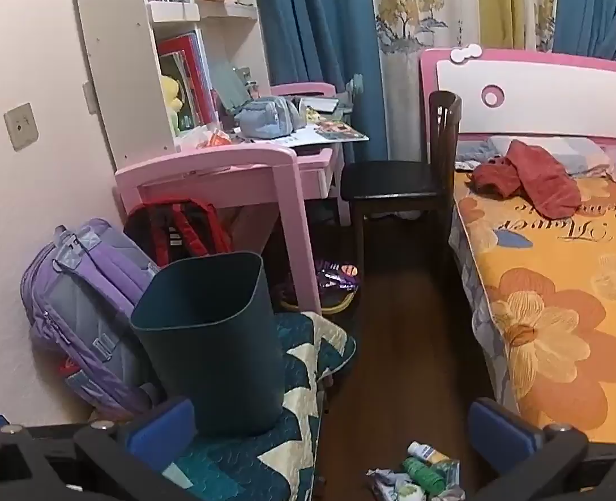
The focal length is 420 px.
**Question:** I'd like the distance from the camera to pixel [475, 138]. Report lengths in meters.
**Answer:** 1.89

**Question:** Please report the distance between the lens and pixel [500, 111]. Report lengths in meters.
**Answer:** 1.82

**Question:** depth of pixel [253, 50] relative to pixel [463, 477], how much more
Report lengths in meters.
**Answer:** 0.94

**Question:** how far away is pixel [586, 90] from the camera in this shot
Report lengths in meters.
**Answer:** 1.68

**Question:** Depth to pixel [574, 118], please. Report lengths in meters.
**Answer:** 1.75

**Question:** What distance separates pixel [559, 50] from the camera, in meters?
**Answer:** 1.69

